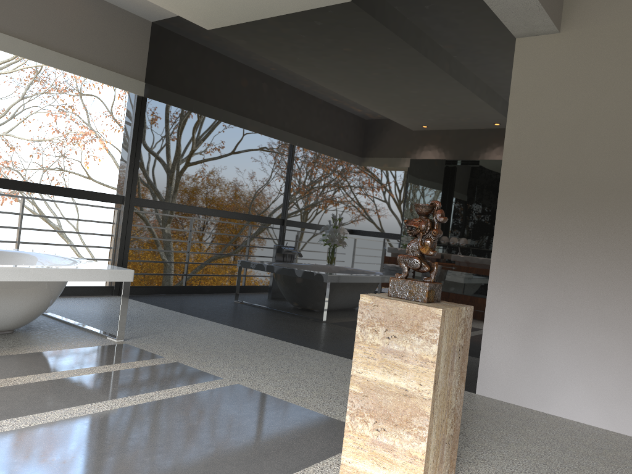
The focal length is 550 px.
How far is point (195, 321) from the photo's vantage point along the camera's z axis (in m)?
4.92

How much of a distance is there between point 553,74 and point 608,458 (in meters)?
2.20

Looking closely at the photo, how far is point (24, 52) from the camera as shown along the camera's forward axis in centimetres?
493

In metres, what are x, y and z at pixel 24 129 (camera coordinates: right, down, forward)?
(-3.56, -1.25, 6.68)

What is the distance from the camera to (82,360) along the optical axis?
10.6 ft

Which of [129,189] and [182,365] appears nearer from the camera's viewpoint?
[182,365]

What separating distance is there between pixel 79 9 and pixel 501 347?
4.88 m

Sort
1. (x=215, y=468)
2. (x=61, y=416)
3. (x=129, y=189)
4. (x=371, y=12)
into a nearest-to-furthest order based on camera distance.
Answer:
1. (x=215, y=468)
2. (x=61, y=416)
3. (x=371, y=12)
4. (x=129, y=189)

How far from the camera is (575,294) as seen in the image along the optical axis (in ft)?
10.6

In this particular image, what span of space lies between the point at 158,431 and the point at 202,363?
1.19 metres

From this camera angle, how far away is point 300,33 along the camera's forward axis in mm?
4658

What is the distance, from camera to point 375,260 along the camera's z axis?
405cm

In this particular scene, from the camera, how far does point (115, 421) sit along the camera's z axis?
92.6 inches

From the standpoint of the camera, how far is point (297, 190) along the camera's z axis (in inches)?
179

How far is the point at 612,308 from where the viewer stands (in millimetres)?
3098

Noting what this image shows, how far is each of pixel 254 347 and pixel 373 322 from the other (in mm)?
2315

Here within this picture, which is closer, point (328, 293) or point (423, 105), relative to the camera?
point (423, 105)

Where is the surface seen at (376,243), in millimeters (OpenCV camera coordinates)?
(446, 89, 4057)

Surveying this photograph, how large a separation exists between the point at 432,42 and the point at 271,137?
5.21 ft

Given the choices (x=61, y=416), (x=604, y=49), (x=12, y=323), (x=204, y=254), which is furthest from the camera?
(x=204, y=254)

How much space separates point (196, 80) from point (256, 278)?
6.98 feet

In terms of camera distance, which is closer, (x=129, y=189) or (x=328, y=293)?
(x=328, y=293)

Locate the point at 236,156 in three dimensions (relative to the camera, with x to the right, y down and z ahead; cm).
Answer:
(-73, -69, 501)
